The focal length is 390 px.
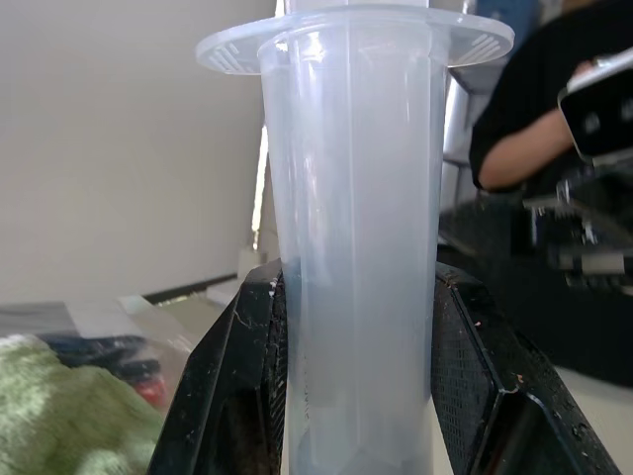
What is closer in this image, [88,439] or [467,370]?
[467,370]

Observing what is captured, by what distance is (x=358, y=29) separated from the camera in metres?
0.07

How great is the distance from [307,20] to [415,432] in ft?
0.29

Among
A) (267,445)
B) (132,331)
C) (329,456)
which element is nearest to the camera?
(267,445)

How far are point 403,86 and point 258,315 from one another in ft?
0.16

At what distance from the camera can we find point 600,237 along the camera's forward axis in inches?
5.59

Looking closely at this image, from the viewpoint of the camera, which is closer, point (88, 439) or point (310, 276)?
point (310, 276)

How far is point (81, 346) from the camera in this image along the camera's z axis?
0.34 meters

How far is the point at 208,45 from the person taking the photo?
0.08 metres

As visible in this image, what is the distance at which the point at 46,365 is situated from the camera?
277mm

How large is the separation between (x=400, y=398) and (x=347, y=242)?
0.122 feet

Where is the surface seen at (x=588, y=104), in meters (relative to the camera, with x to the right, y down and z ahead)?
(0.133, -0.066, 0.188)

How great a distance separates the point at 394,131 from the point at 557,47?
98.9 centimetres

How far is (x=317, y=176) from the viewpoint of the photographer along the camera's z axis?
76 mm

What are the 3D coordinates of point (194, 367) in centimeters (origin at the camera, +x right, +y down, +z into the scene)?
(-2.0, 2.1, 6.3)

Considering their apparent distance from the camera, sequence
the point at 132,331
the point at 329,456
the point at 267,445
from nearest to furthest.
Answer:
the point at 267,445 < the point at 329,456 < the point at 132,331

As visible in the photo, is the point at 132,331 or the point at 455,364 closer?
the point at 455,364

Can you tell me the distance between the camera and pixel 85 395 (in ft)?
0.96

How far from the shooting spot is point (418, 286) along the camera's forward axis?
0.08 metres

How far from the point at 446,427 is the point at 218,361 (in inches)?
1.82

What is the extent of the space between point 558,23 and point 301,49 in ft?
3.38

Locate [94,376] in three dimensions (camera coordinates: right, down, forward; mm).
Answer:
(-175, 110, 307)

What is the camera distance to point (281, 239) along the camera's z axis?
83 millimetres
